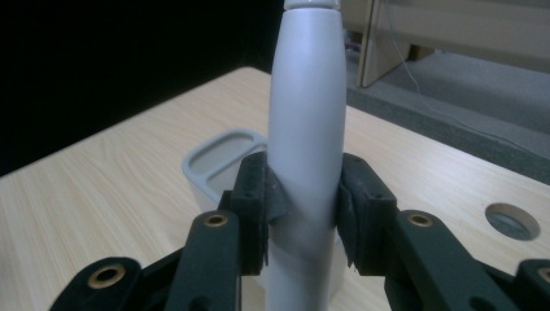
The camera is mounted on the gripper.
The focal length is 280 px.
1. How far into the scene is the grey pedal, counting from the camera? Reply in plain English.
This photo doesn't show any grey pedal.
